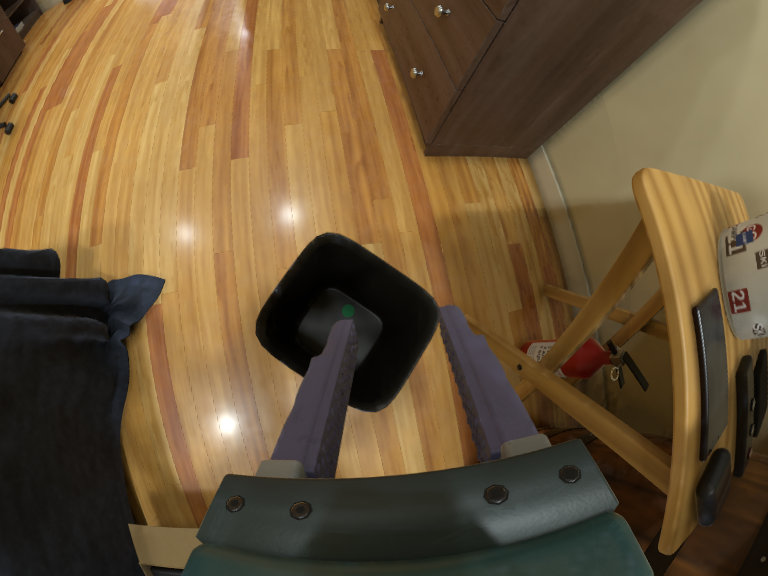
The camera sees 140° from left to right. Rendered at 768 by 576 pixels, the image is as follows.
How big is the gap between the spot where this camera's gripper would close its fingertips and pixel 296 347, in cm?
53.3

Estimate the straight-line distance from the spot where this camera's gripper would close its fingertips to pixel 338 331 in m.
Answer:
0.033

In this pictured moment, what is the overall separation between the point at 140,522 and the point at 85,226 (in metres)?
0.937

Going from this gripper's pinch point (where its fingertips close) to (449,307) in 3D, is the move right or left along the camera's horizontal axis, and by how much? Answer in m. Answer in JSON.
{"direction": "right", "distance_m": 0.026}

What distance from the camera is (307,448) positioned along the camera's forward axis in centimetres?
7.8

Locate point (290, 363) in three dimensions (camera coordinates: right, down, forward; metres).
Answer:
(-0.150, 0.121, 0.481)

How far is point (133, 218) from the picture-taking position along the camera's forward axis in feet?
2.338

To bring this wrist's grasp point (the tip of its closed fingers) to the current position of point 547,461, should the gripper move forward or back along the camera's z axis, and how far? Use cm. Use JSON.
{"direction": "back", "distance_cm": 11.7}

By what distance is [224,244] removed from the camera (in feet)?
2.496

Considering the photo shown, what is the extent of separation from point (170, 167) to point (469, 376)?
1030mm

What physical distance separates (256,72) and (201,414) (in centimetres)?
111.3

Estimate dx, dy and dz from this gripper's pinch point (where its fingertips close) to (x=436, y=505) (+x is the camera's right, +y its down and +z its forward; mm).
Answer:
(2, 18, -120)

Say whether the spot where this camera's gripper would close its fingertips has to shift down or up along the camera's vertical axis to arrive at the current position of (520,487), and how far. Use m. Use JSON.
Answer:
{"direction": "down", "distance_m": 0.016}

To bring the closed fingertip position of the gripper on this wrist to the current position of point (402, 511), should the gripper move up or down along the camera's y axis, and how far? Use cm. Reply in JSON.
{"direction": "down", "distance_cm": 1.9}

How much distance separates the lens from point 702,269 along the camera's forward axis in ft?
0.605

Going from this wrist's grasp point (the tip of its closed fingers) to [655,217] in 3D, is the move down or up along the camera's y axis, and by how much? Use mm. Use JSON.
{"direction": "up", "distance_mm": 76}

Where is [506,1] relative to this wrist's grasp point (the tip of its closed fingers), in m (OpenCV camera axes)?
(0.213, -0.536, 0.200)

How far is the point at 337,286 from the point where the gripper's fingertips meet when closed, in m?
0.629

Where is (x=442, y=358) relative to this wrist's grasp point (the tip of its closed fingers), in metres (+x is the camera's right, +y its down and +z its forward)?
(0.150, 0.169, 0.657)

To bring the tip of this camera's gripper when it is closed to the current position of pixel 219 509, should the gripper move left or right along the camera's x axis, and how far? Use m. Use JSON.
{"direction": "left", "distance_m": 0.042}
